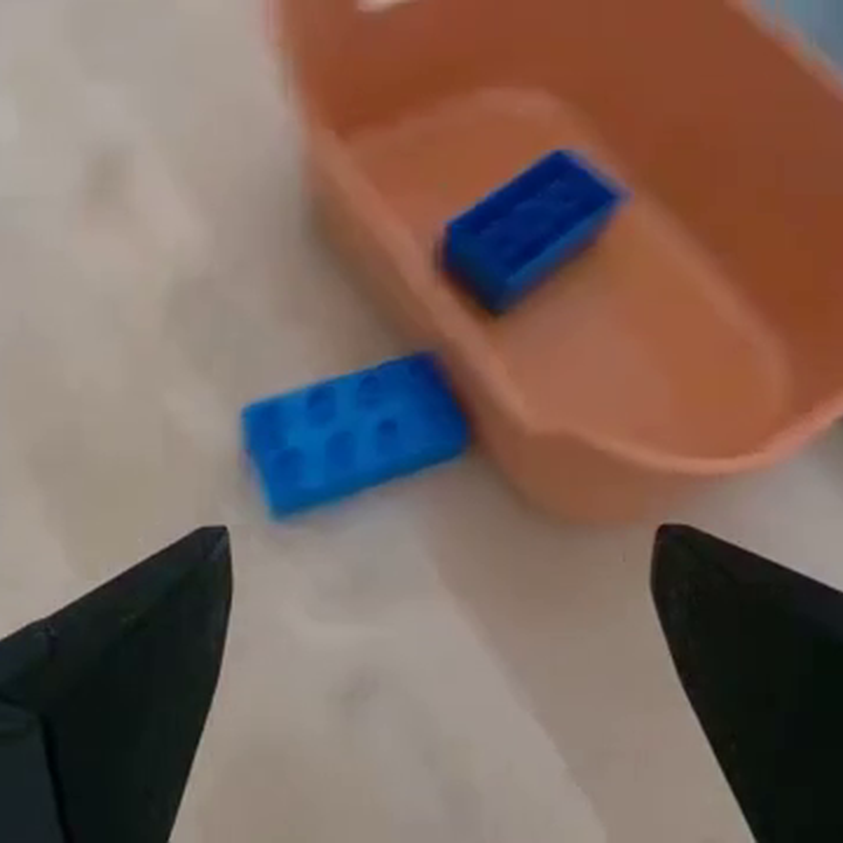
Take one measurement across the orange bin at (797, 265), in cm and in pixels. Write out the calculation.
Physical size: about 14.8 cm
Edge pixels: (406, 325), (798, 44)
Apparent size = sqrt((798 - 406)^2 + (325 - 44)^2) = 482 px
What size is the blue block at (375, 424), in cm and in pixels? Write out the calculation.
Physical size: about 6.2 cm
Edge pixels: (256, 464), (452, 399)
Apparent size = sqrt((452 - 256)^2 + (464 - 399)^2) = 206 px
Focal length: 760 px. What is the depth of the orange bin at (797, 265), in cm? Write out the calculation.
Depth = focal length * physical size / apparent size = 760 * 14.8 / 482 = 23.3 cm
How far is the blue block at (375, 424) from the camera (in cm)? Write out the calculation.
Depth = focal length * physical size / apparent size = 760 * 6.2 / 206 = 22.9 cm
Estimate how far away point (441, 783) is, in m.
0.202
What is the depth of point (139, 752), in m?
0.076
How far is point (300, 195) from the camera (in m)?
0.290
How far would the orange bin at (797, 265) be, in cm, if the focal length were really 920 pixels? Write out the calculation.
Depth = focal length * physical size / apparent size = 920 * 14.8 / 482 = 28.2 cm
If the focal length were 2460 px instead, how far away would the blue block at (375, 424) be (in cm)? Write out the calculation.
Depth = focal length * physical size / apparent size = 2460 * 6.2 / 206 = 74.0 cm
